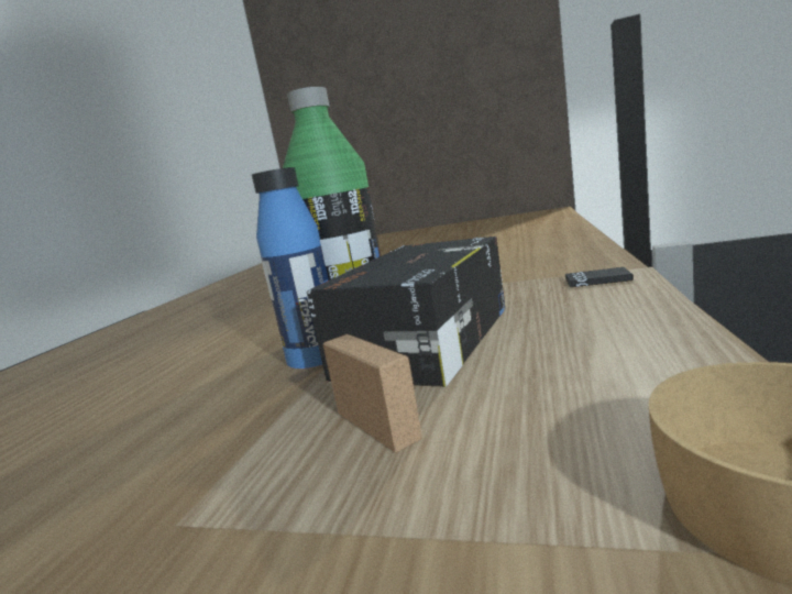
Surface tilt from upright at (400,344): 0 deg
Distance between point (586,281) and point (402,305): 22 cm
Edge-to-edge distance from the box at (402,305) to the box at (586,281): 7 cm
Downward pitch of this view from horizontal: 14 deg
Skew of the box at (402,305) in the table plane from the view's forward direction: 28 deg
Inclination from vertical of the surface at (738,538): 10 deg
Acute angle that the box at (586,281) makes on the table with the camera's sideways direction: 12 deg
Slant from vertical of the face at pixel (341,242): 0 deg
